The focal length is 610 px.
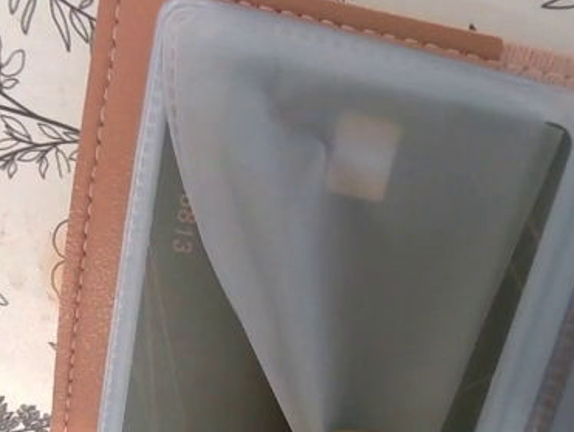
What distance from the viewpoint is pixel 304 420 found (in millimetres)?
93

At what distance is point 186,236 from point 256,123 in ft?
0.072

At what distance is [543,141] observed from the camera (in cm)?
8.8

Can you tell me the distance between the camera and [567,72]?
0.087m

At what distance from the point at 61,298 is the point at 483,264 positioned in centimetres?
7.2

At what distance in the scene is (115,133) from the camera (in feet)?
0.324

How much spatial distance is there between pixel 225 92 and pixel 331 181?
0.067 ft

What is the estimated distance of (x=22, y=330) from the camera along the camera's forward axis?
11.1 centimetres

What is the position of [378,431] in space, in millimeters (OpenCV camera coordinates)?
(15, 35, 98)

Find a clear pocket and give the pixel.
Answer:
[334, 291]

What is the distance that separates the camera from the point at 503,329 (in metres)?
0.095

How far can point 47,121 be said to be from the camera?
102 millimetres

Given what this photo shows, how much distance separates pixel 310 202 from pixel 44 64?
48 millimetres

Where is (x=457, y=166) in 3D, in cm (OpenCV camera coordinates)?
(2.5, -0.7, 9.0)

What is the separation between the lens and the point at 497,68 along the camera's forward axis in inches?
3.44
